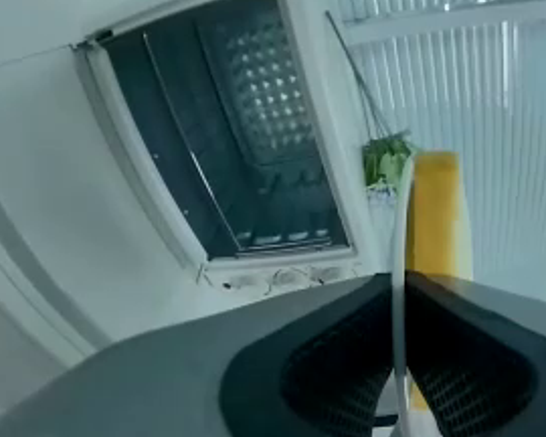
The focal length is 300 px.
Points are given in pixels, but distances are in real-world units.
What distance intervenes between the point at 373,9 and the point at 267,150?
0.34m

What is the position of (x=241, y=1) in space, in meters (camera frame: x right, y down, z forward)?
(-0.043, -0.195, 0.247)

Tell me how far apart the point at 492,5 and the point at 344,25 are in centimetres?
27.2

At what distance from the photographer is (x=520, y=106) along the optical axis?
0.45 metres

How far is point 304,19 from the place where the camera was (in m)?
0.23

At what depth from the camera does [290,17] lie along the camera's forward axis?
0.23 m

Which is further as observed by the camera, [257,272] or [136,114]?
[257,272]

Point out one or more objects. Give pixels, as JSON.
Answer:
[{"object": "microwave", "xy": [225, 124]}, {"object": "plate", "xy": [399, 276]}, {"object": "bread", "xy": [437, 213]}]

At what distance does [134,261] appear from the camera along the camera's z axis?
0.39 meters

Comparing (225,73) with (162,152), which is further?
(225,73)

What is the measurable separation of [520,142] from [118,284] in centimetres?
74.2

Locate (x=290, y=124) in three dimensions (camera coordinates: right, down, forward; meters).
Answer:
(0.027, -0.178, 0.579)

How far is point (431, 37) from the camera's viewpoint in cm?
41.3

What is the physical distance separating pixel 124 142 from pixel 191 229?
0.15 metres

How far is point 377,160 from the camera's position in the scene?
1.329 ft

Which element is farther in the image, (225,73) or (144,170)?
(225,73)

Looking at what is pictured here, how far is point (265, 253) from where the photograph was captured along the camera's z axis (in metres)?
0.47

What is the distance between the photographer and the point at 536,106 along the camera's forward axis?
433mm
